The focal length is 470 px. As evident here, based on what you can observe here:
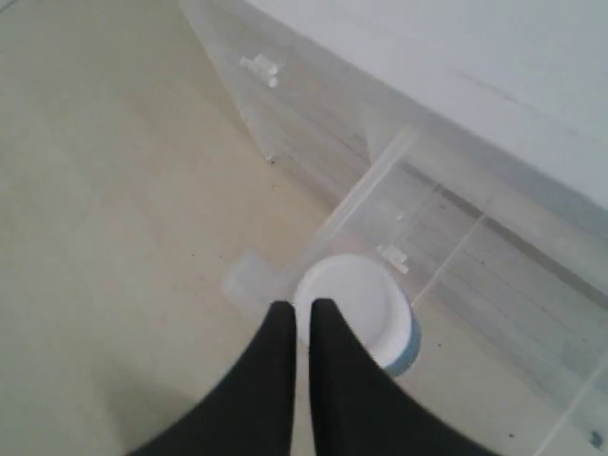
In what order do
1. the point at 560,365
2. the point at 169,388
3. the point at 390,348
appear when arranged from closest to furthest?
the point at 390,348 < the point at 560,365 < the point at 169,388

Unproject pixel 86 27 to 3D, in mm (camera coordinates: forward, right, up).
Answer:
(669, -305, 257)

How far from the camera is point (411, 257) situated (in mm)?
327

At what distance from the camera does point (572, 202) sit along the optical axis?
0.468 feet

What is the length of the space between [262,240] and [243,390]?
358mm

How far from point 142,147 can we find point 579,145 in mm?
468

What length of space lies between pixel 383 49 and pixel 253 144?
1.047 ft

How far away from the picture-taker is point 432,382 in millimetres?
340

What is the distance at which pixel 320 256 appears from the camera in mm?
181

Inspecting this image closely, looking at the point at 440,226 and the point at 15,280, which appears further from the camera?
the point at 15,280

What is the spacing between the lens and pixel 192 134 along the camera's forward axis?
0.521 metres

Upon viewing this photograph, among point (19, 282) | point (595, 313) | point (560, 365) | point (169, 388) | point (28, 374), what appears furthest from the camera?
point (19, 282)

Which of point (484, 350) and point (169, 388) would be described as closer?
point (484, 350)

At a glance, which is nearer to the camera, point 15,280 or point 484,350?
point 484,350

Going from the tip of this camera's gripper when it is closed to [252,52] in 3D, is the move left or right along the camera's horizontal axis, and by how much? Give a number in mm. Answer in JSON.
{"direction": "left", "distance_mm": 30}

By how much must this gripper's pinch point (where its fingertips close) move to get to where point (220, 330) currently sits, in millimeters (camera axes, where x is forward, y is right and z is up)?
(280, -69, -72)

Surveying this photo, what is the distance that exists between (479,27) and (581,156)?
67 millimetres

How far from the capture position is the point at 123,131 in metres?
0.549

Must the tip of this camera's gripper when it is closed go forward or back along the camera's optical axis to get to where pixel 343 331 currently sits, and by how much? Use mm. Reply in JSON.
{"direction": "back", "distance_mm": 24}

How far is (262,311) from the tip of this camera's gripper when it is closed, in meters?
0.065

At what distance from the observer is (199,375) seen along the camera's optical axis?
1.262 ft

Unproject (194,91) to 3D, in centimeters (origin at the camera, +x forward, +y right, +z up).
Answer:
(55.5, -12.8, 13.8)

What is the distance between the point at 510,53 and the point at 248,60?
0.162m

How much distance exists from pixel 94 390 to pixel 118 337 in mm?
46

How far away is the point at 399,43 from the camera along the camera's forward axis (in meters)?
0.185

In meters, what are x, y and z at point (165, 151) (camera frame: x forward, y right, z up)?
(0.518, -0.151, 0.063)

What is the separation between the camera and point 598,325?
0.789 feet
